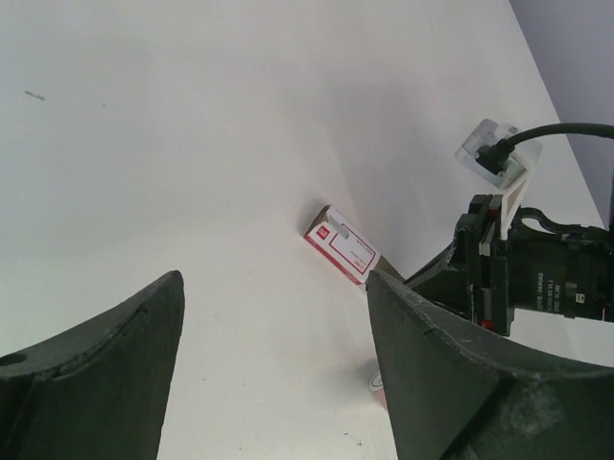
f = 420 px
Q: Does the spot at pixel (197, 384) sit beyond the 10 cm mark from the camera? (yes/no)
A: yes
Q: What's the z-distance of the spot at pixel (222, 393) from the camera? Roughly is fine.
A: ~29 cm
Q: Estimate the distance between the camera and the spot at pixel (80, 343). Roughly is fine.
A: ~8 cm
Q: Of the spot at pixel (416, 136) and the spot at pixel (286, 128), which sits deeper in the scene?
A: the spot at pixel (416, 136)
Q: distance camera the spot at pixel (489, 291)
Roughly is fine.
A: ~30 cm
